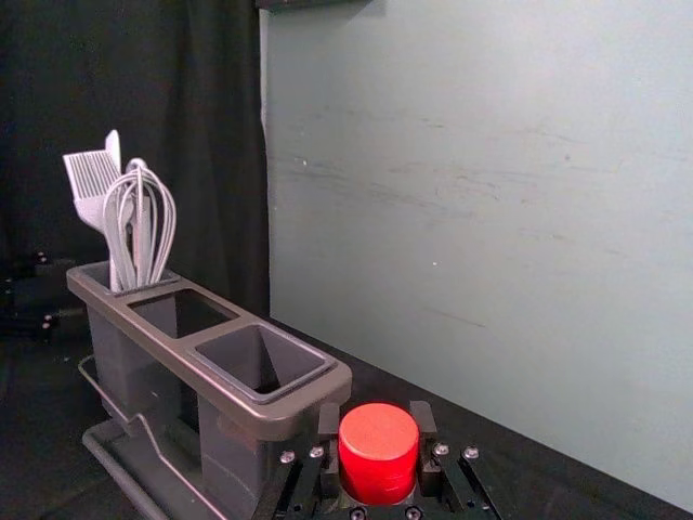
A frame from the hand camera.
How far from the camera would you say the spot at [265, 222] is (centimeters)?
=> approximately 98.5 cm
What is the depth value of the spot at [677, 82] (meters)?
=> approximately 0.514 m
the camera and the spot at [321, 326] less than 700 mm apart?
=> no
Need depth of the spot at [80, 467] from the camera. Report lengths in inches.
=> approximately 13.6 in
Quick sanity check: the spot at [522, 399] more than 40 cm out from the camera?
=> yes
